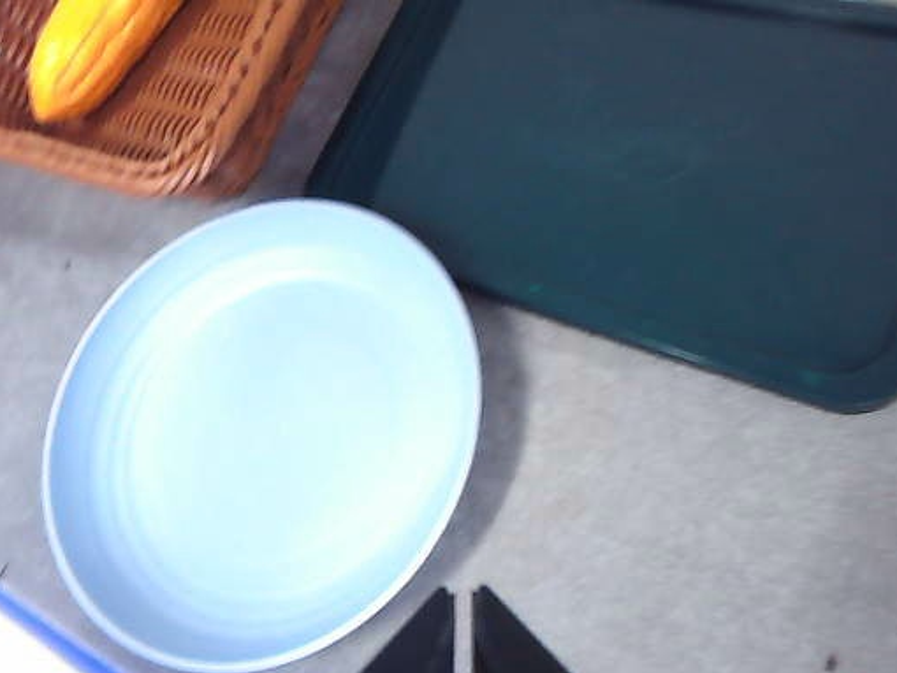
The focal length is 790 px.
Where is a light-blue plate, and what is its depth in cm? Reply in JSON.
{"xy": [262, 426], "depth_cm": 34.7}
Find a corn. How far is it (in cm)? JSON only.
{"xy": [90, 39], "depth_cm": 39.4}
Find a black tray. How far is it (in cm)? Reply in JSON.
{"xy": [739, 188], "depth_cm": 30.8}
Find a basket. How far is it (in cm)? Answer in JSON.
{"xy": [220, 101], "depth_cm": 32.9}
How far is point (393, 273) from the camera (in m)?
0.34
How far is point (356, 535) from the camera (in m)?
0.32
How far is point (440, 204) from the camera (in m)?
0.35
